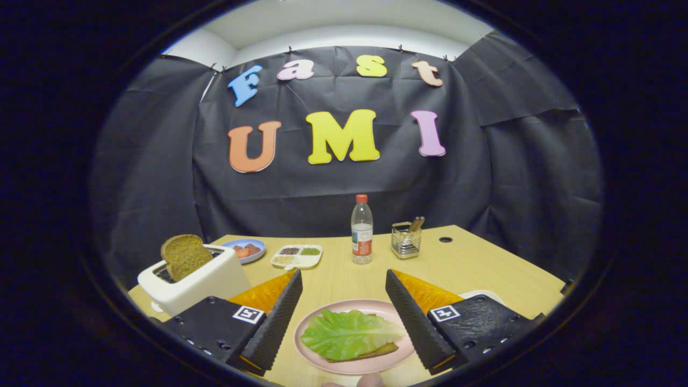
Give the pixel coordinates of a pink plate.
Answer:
[355, 366]

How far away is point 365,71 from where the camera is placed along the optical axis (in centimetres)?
74.9

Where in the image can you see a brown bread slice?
(384, 350)

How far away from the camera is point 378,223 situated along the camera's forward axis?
85.5 centimetres

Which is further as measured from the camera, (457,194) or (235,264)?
(457,194)

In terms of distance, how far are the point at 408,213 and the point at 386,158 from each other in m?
0.341

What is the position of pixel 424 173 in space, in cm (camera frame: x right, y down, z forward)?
(39.4, -13.8, 83.4)

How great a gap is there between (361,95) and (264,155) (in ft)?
2.070

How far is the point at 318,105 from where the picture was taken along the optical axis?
77.6cm

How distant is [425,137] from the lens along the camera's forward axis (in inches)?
31.64

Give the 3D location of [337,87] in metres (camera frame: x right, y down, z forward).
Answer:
(-0.062, -0.681, 0.765)

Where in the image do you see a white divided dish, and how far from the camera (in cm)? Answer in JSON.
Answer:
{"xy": [297, 256], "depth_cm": 52.1}

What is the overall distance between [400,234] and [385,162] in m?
0.459

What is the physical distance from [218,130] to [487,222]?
5.721 feet

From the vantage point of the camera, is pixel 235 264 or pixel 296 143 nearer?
pixel 235 264

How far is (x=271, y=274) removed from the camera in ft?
1.369

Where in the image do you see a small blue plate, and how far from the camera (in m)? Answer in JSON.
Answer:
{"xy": [246, 249], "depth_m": 0.524}

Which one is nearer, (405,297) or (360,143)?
(405,297)

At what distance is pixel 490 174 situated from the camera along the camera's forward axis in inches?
30.74

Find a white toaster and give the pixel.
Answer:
(188,282)

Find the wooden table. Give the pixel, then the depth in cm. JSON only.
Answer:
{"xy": [484, 269], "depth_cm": 33.6}

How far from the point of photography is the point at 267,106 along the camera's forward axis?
2.460 feet

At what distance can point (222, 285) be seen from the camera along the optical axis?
169 mm
